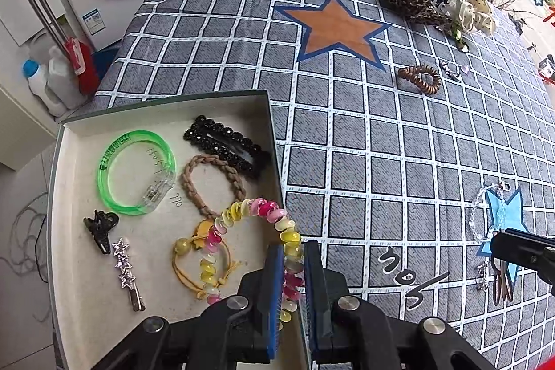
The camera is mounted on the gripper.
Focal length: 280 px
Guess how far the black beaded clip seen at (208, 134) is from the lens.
It's about 0.241 m away.

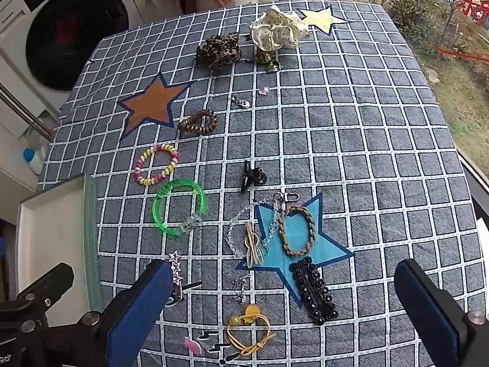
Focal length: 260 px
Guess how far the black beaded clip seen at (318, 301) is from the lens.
It's about 0.276 m away.

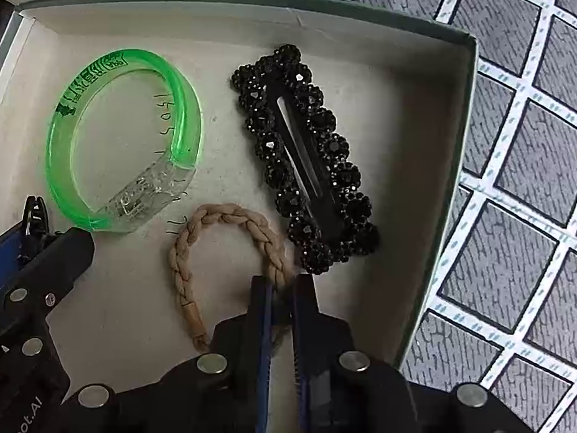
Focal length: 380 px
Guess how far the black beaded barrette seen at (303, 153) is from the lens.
It's about 0.128 m away.

